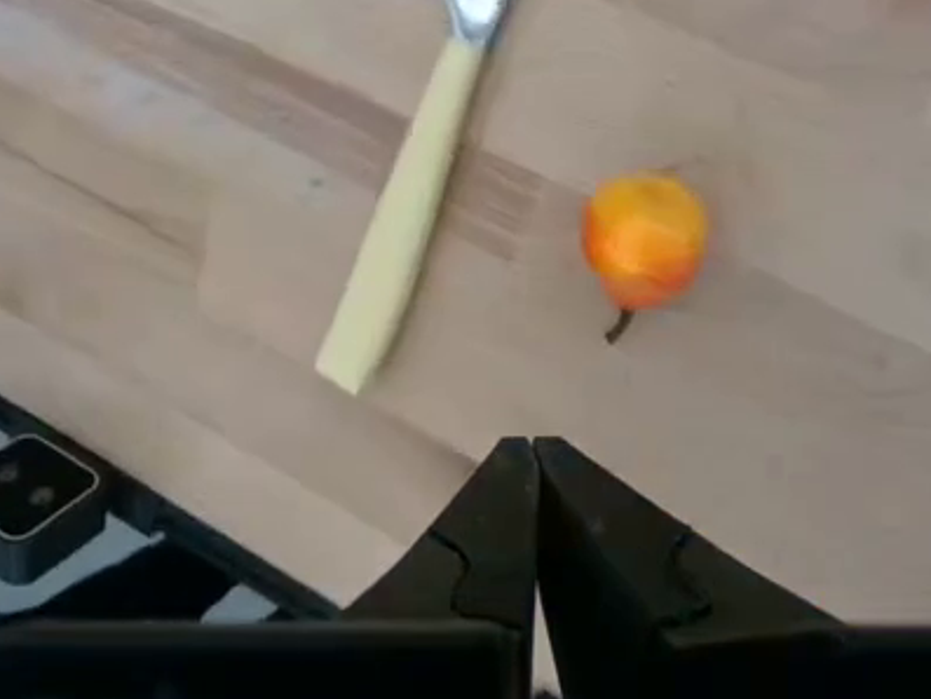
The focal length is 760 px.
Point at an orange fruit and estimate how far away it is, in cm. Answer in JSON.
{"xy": [646, 231], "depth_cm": 18.0}
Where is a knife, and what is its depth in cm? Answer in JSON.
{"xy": [369, 313], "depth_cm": 23.7}
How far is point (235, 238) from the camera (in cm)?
26.1
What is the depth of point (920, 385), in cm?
19.4
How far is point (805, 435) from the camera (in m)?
0.210
